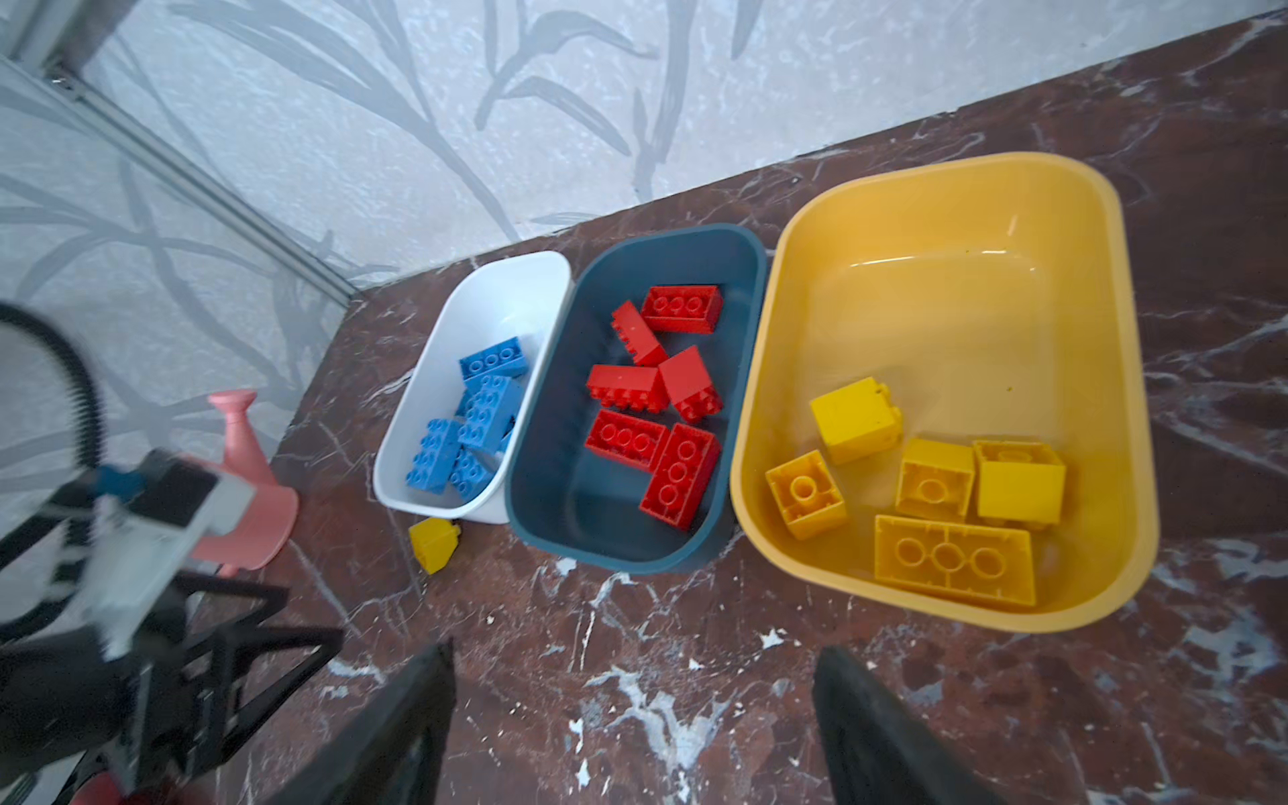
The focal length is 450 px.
Input: Would a photo of the yellow tub seen at 950,280 taken from the same distance as one of the small yellow lego seen at 807,496 show it larger?
a: no
b: yes
Output: b
Input: Is a small cleared corner of the counter enough for the yellow brick seen at 936,467 if it's enough for the yellow tub seen at 950,280?
a: no
b: yes
Output: b
